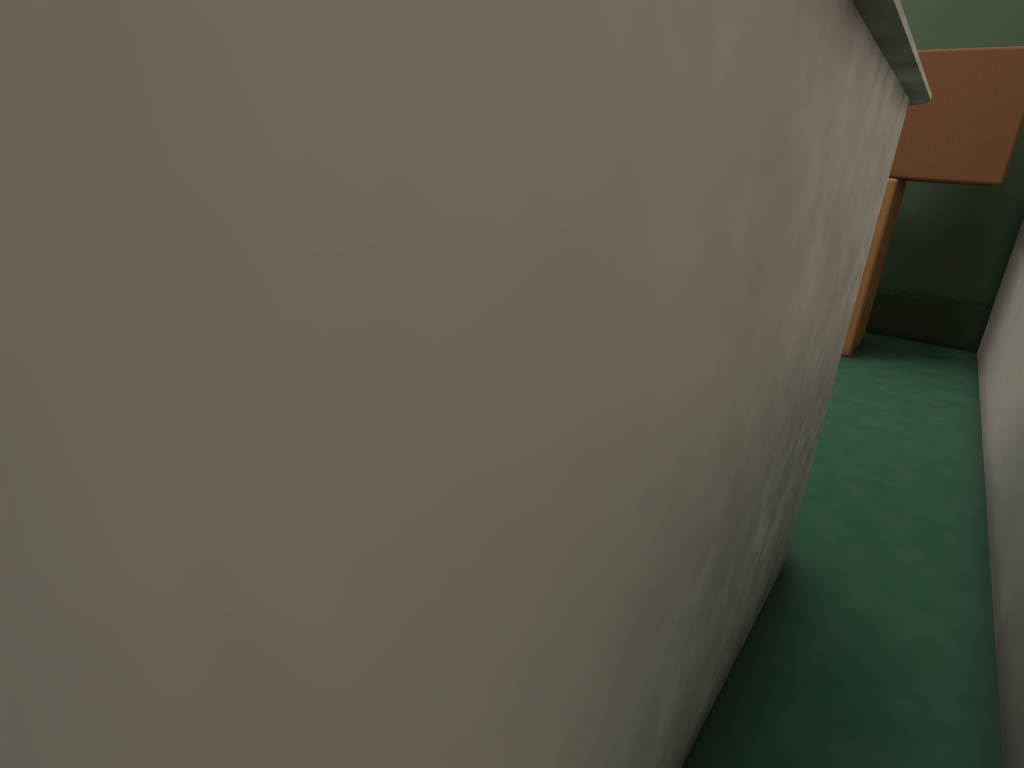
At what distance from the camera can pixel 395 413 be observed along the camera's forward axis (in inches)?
3.71

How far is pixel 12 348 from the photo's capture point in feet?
0.198

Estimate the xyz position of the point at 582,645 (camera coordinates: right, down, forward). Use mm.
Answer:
(23, 85, 195)

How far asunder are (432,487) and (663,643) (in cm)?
22.9

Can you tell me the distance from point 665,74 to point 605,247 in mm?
43

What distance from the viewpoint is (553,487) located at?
147mm

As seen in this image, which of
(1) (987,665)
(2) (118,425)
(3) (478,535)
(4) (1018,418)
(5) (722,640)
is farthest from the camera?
(4) (1018,418)

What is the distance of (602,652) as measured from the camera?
214 mm

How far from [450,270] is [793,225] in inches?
9.72

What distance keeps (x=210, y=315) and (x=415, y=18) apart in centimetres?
4.6

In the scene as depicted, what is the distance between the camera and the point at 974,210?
5.481 ft

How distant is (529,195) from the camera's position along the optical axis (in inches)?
4.26

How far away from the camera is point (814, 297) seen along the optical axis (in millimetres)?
391

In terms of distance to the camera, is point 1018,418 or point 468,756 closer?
point 468,756

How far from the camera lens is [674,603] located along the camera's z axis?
0.943 ft

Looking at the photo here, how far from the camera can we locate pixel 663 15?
132 millimetres

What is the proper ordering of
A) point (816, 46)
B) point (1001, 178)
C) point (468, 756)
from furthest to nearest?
point (1001, 178), point (816, 46), point (468, 756)

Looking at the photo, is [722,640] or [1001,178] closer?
[722,640]

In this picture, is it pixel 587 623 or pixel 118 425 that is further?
pixel 587 623

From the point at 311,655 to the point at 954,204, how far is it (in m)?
2.121

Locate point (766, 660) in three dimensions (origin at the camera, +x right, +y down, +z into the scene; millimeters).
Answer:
(238, 258, 560)

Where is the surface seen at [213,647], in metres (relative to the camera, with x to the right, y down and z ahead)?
(-0.040, 0.036, 0.081)
